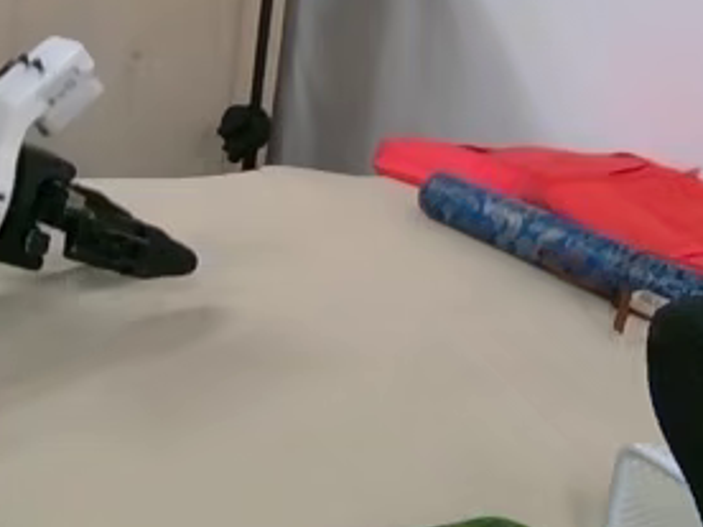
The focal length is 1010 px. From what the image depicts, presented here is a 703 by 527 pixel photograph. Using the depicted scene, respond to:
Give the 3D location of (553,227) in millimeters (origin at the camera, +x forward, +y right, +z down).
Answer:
(675, 133, -24)

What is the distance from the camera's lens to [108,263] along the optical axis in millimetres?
528

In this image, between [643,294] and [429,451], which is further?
[643,294]

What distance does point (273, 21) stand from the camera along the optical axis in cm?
129.2

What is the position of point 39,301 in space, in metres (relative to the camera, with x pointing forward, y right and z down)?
(0.504, -0.160, 0.019)

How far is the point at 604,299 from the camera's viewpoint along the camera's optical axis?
0.642 meters

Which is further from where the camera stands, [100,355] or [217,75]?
[217,75]

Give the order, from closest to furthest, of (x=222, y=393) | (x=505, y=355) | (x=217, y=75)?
(x=222, y=393) → (x=505, y=355) → (x=217, y=75)

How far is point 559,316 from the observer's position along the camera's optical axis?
60.0 cm

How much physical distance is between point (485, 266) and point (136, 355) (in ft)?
0.947

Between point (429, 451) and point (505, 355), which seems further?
point (505, 355)

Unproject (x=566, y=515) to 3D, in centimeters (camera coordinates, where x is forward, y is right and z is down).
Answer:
(38.0, 8.0, 9.4)

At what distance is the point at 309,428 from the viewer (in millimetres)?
419

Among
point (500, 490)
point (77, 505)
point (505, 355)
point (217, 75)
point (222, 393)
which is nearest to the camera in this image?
point (77, 505)

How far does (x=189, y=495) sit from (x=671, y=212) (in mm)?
544

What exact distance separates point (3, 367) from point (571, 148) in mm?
753

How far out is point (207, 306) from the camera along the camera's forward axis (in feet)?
1.754

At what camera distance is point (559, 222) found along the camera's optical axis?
2.234ft

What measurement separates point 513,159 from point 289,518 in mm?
574

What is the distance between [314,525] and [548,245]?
363 mm

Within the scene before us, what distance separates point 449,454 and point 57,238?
0.937 feet

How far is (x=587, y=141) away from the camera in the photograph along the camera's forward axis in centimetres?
103.9

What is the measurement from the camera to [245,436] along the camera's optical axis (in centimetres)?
40.4
